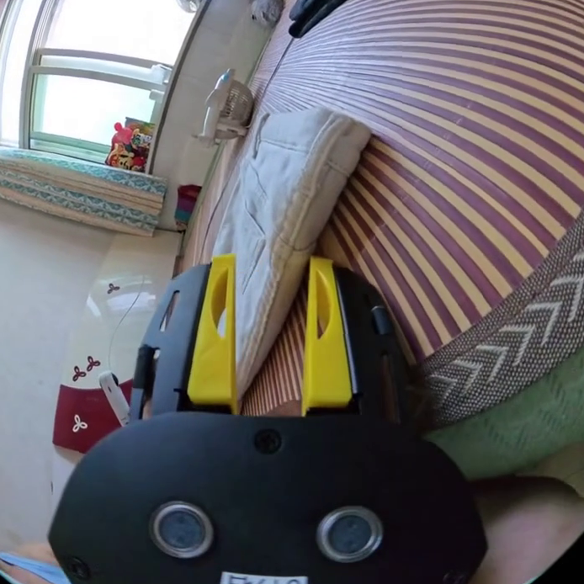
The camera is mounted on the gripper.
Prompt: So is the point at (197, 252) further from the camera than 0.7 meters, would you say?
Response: Yep.

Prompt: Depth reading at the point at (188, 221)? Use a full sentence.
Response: The camera's distance to the point at (188, 221) comes out to 2.51 meters.

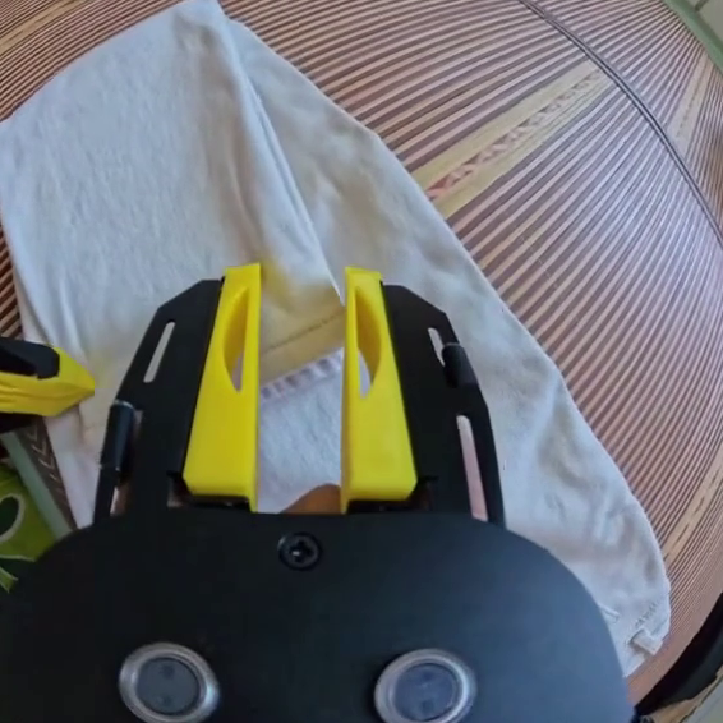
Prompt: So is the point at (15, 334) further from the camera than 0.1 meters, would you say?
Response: Yep.

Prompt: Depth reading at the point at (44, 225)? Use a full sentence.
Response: The camera's distance to the point at (44, 225) comes out to 0.21 meters.

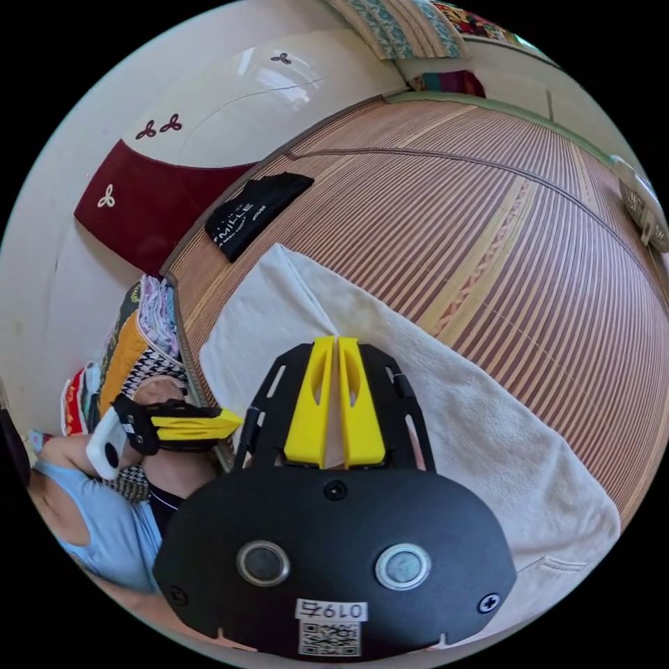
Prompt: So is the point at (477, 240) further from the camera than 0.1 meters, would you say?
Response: Yep.

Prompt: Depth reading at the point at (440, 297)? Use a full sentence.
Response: The camera's distance to the point at (440, 297) comes out to 0.24 meters.

